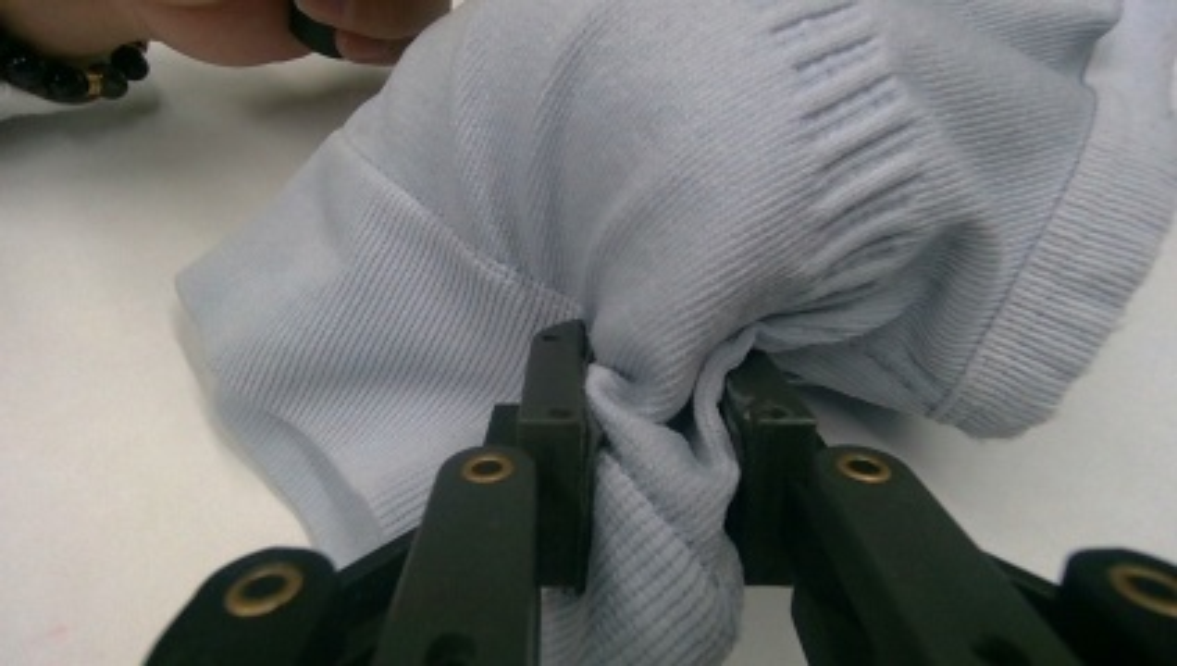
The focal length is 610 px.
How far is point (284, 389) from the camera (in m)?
0.10
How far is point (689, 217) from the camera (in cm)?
7.4
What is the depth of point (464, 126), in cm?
9.1
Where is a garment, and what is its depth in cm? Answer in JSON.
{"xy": [836, 184], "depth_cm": 7.2}
